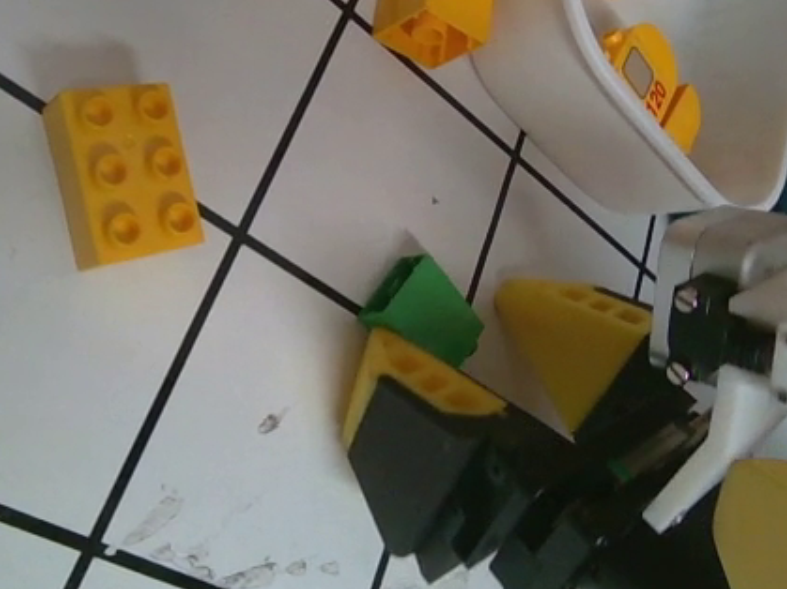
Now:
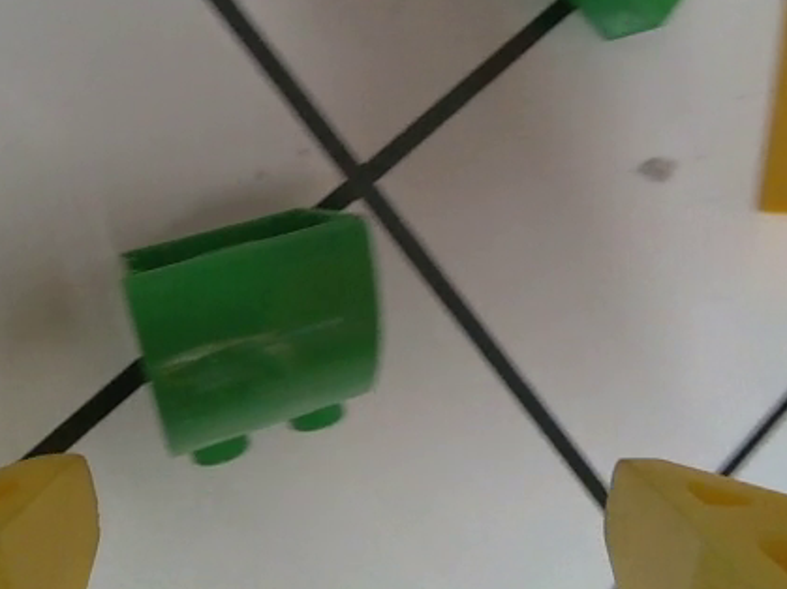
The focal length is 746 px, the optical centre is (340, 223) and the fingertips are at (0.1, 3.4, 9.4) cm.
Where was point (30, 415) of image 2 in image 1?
out of view
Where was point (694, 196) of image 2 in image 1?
[17, 282]
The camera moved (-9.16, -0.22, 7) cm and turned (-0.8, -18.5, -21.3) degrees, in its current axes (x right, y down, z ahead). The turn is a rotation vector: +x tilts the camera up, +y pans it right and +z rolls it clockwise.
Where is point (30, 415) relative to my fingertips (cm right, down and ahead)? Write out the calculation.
In image 1: out of view, so can't triangulate
Depth by eye ≈ 11.3 cm
Right of the camera = (x − centre x) × depth / focal length = (30 − 340) × 11.3 / 746 = -4.7 cm
Down from the camera = (y − centre y) × depth / focal length = (415 − 223) × 11.3 / 746 = 2.9 cm
Offset = (right, down, depth) − fingertips = (-4.7, 2.9, 11.3) − (0.1, 3.4, 9.4) = (-4.8, -0.5, 1.9) cm
Is that point where the fingertips would close? no
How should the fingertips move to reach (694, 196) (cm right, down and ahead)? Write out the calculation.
In image 1: (17, 282)
Lens distortion: small
With the camera's turn undone = (17, 282) rotated by (0.8, 18.5, 21.3) degrees = (273, 198)
Disparity in x = 273 − 694 = -421 px
Pixels from centre = 273 − 340 = -67 px
Depth = (focal length × move right − pixels from centre × move ahead) / disparity = (746 × (-9.16) − (-67) × 7) / (-421) = (-6833.36 − (-469)) / (-421) = -6364.36 / (-421) = 15.1 cm
Right of the camera = (x − centre x) × depth / focal length = (694 − 340) × 15.1 / 746 = 7.2 cm
Down from the camera = (y − centre y) × depth / focal length = (196 − 223) × 15.1 / 746 = -0.5 cm
Offset = (right, down, depth) − fingertips = (7.2, -0.5, 15.1) − (0.1, 3.4, 9.4) = (7.1, -3.9, 5.7) cm
Is that point where the fingertips would close? no
